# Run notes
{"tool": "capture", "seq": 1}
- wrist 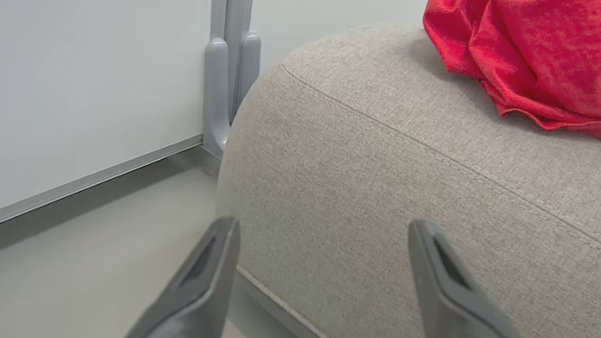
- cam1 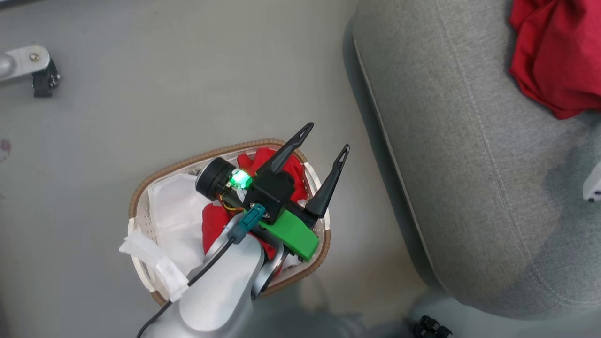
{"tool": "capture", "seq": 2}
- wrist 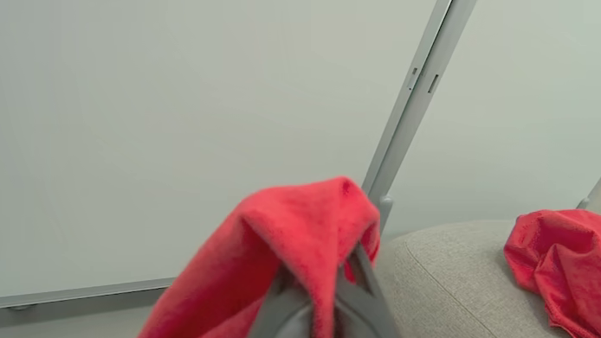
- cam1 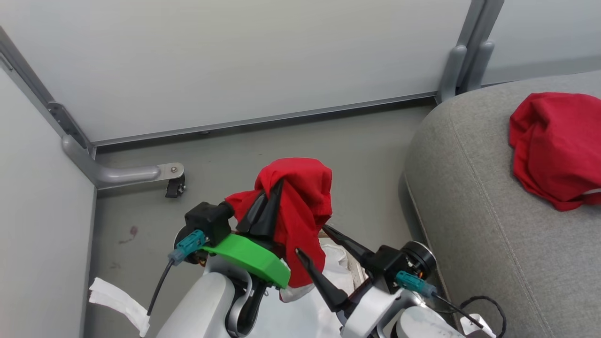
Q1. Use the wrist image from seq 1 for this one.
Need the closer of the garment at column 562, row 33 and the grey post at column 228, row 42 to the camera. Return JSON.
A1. {"value": "garment"}

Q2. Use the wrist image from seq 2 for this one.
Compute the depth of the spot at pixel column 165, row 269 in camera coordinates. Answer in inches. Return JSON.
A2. {"value_in": 26.8}

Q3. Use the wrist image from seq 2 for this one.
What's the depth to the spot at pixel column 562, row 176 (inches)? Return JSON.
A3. {"value_in": 47.7}

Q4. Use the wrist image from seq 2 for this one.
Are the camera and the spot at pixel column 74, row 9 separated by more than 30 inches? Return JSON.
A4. {"value": false}

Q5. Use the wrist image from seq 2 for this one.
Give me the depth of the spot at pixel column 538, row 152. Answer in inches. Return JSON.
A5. {"value_in": 42.4}

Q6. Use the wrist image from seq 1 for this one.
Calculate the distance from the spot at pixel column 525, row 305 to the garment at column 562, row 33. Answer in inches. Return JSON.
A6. {"value_in": 7.2}

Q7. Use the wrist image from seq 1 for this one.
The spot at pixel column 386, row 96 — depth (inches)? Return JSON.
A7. {"value_in": 13.3}

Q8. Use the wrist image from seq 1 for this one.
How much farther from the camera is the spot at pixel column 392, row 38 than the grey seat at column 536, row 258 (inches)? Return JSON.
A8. {"value_in": 6.0}

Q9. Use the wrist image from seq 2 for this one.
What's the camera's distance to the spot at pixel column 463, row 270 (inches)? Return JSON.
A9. {"value_in": 19.1}

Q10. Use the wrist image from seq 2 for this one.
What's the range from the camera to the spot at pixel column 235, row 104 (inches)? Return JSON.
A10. {"value_in": 23.7}

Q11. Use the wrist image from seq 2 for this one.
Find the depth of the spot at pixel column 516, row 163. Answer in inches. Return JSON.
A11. {"value_in": 41.3}

